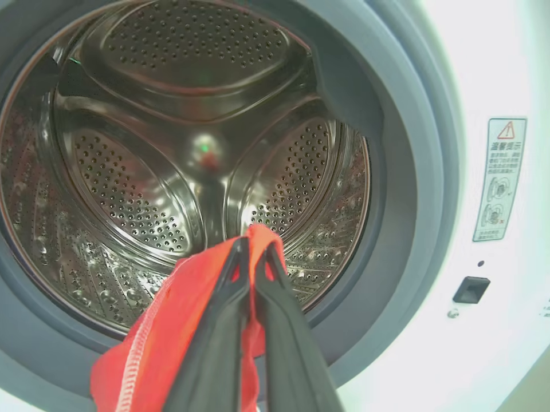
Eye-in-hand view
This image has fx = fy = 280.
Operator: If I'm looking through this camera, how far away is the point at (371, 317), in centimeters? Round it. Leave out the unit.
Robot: 21
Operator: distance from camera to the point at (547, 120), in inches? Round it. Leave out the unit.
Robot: 6
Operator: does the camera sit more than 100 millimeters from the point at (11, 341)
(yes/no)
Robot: yes
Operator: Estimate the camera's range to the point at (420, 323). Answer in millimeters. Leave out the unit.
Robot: 205
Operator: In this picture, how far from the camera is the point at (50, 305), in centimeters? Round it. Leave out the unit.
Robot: 22
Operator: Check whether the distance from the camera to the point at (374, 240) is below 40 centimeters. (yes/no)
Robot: yes
